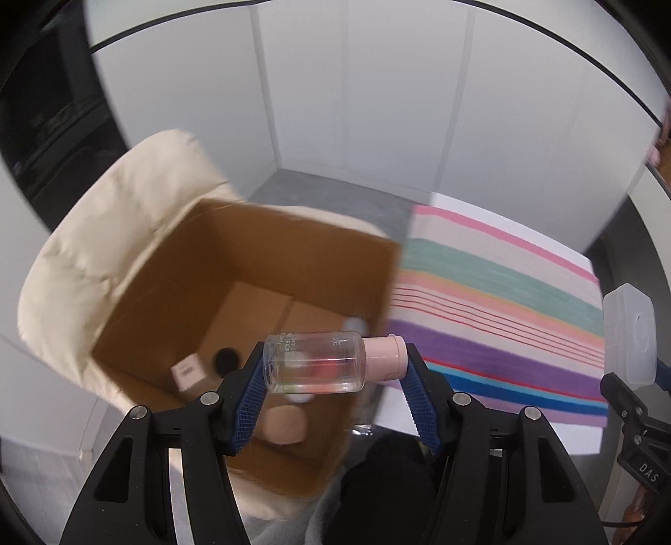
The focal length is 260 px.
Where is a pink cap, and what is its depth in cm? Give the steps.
Pixel: (386, 358)
Edges: (384, 336), (387, 381)
Span in pixels = √((387 − 384)² + (381 − 336)²) = 45 px
Actual span ≈ 1.9 cm
Depth = focal length × actual span ÷ span in pixels = 260 × 1.9 ÷ 45 = 11.0 cm
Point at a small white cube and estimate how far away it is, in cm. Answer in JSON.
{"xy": [188, 371], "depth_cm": 35.4}
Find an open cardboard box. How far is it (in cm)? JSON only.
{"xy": [201, 268], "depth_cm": 38.6}
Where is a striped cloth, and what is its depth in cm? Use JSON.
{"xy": [503, 302], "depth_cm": 42.3}
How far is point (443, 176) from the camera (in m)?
1.03
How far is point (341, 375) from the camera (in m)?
0.10
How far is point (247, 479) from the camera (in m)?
0.15
